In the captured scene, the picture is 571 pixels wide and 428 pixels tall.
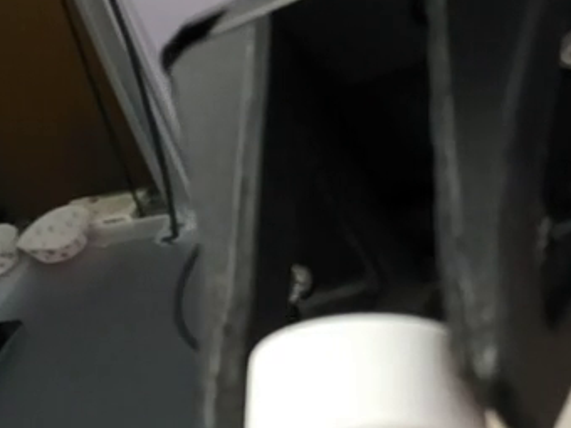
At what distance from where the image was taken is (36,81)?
87.9 cm

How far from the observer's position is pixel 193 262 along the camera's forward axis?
2.475 feet

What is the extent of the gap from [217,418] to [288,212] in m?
0.04

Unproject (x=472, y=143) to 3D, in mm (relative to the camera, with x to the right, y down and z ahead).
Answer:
(22, -8, 101)

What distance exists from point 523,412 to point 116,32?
2.391 ft

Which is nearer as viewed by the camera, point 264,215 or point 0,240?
point 264,215

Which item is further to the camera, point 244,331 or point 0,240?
point 0,240

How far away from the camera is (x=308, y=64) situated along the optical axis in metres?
0.15

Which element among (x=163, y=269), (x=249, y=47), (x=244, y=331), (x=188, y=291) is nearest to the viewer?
(x=244, y=331)

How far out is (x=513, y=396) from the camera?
8.5 centimetres

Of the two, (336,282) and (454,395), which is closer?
(454,395)

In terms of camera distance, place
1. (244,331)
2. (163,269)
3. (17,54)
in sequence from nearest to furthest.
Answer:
(244,331), (163,269), (17,54)

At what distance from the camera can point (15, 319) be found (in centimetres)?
78.1

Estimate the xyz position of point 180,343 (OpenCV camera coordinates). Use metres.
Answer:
(-0.081, 0.099, 0.659)

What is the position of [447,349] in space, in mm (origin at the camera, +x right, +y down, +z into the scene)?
(17, 15, 92)

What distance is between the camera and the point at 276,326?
0.372 feet

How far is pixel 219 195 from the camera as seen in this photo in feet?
0.40

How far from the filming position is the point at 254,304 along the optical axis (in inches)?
4.30

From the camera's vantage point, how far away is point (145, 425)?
0.59m

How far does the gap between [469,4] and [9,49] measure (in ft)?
2.71

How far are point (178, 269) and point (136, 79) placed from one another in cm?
17.7

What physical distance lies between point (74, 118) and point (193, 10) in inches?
8.66
